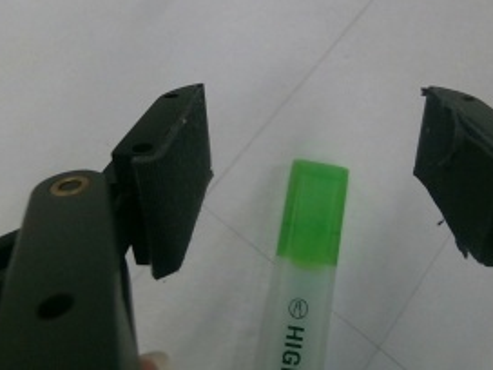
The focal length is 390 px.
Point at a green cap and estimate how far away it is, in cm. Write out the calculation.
Position in the image: (310, 231)
Endpoints: (305, 264), (323, 164)
Apparent size = sqrt((323 - 305)^2 + (264 - 164)^2) = 102 px
Real size: about 4.0 cm
Depth = focal length * real size / apparent size = 390 * 4.0 / 102 = 15.3 cm
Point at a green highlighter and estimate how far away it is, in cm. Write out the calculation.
Position in the image: (298, 318)
Endpoints: (274, 263), (334, 272)
Apparent size = sqrt((334 - 274)^2 + (272 - 263)^2) = 61 px
Real size: about 2.3 cm
Depth = focal length * real size / apparent size = 390 * 2.3 / 61 = 14.7 cm
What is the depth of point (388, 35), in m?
0.190
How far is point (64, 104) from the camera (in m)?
0.171
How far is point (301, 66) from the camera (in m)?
0.184
